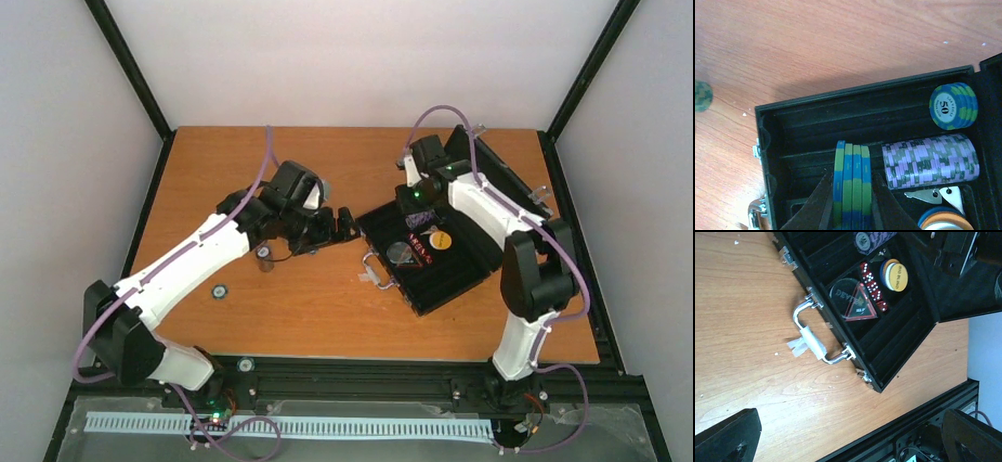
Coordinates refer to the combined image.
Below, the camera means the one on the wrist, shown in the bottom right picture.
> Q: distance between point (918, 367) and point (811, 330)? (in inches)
11.1
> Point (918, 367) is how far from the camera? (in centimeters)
45.8
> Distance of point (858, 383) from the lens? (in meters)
0.358
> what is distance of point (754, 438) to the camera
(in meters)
0.090
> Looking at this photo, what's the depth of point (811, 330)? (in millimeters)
294
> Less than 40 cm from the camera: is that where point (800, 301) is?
Yes.
